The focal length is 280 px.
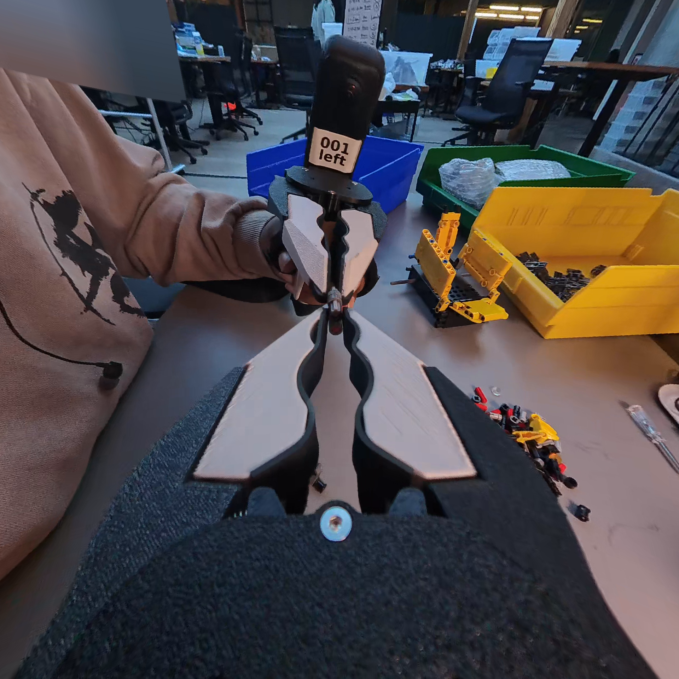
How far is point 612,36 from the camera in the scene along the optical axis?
440.8cm

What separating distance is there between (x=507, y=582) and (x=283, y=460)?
4.6 cm

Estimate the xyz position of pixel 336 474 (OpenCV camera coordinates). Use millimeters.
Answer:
(-2, 101, 213)

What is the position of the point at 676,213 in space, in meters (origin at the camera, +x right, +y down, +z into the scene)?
(0.487, -0.182, 0.412)

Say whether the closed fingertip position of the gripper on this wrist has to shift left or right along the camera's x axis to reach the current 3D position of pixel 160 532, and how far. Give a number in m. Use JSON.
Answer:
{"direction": "left", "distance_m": 0.034}

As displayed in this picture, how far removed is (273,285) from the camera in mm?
366

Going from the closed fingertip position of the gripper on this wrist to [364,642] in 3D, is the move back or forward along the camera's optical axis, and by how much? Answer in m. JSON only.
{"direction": "back", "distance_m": 0.114}

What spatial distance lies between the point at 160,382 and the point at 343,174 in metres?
0.252

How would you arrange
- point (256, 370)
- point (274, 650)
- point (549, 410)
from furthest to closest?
point (549, 410) > point (256, 370) > point (274, 650)

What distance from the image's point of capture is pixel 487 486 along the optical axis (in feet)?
0.202

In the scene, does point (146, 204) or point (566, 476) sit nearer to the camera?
point (566, 476)

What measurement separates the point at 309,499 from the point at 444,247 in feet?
1.037

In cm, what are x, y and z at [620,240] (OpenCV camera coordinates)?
(45.6, -16.0, 46.2)

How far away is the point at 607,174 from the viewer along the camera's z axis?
0.516 metres

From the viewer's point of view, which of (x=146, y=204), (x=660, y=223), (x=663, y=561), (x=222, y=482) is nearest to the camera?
(x=222, y=482)

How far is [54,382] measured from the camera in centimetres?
18.7

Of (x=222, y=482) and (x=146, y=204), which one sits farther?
(x=146, y=204)

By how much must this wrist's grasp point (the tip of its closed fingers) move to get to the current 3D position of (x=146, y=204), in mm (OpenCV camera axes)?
(-221, -141, 174)

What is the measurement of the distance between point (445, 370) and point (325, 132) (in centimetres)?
23.6

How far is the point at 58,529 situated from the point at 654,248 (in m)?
0.755

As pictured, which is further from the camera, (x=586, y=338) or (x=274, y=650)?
(x=586, y=338)

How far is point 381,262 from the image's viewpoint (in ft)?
1.440

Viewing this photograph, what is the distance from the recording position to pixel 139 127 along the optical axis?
319.5 cm

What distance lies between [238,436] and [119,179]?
0.370 m

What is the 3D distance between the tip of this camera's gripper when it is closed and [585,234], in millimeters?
511

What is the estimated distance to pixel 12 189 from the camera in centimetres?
18.8

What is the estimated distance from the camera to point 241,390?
0.086 meters
